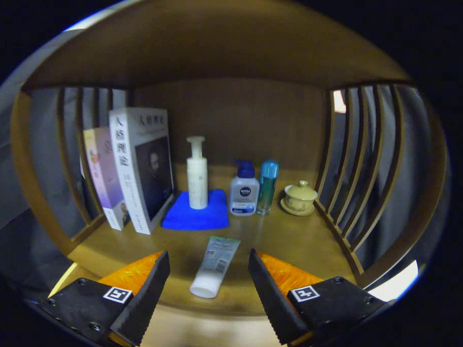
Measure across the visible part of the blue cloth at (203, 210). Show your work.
Physical span ≈ 12.9 cm
Edge pixels: (168, 212), (227, 209)
Span in the image = √((227 - 168)² + (212 - 209)²) = 59 px
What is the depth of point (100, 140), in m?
0.227
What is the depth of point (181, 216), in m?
0.335
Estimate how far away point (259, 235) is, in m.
0.304
